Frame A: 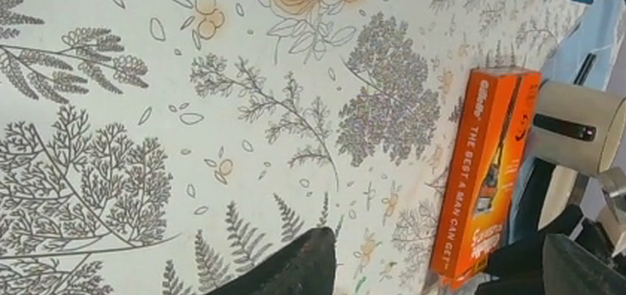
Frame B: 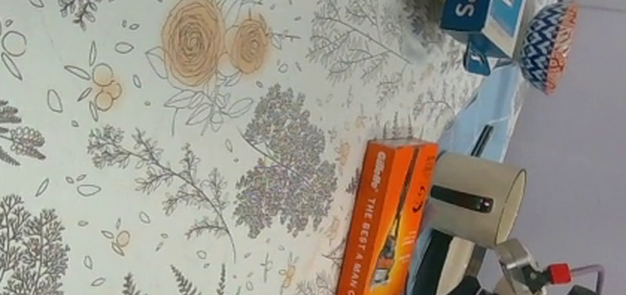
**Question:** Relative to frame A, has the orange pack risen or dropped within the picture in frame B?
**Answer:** dropped

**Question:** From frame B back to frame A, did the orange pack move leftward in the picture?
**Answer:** no

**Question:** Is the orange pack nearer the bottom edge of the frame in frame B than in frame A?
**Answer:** yes

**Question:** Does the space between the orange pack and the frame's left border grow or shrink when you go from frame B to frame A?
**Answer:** grow

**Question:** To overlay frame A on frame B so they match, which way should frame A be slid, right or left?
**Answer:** left

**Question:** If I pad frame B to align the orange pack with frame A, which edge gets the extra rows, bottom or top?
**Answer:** bottom

